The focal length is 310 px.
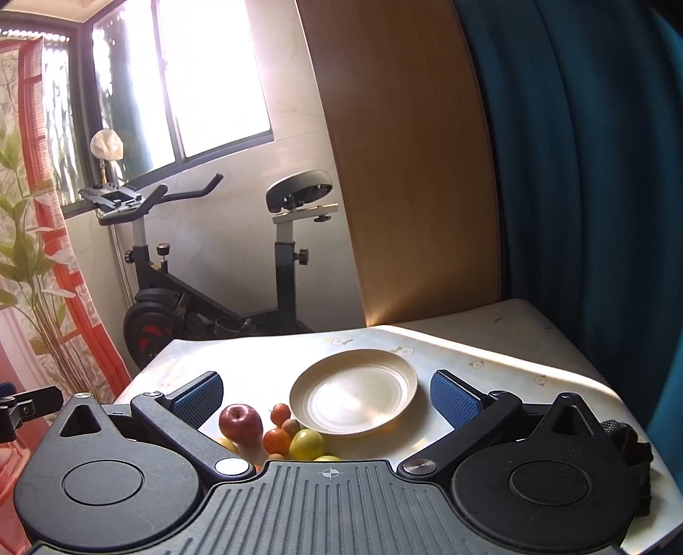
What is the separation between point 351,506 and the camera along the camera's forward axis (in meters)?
0.048

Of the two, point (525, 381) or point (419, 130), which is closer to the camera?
point (525, 381)

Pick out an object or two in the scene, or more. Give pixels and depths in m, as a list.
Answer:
- red apple (240, 422): 0.397 m
- plate (401, 376): 0.473 m
- green-yellow fruit (307, 443): 0.359 m

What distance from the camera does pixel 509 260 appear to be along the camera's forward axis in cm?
60.6

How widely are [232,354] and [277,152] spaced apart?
0.817 m

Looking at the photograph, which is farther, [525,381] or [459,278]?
[459,278]

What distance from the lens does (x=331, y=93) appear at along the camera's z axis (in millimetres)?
512

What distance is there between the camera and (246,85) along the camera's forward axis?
1.144 meters

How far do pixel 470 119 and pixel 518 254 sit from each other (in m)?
0.292

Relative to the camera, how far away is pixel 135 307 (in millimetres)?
1142

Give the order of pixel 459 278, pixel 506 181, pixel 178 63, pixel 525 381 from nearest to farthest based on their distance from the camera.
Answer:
pixel 525 381 < pixel 506 181 < pixel 459 278 < pixel 178 63

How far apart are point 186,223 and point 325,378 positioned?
1098 mm

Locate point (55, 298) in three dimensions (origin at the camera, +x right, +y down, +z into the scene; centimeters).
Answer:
(-81.8, -0.4, 69.9)

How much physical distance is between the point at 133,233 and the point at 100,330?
385mm

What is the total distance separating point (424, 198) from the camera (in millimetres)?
577

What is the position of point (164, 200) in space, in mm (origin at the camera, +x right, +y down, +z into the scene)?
(-666, -406, 1135)

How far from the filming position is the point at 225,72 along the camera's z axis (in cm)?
111.2

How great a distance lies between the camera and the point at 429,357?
523 mm
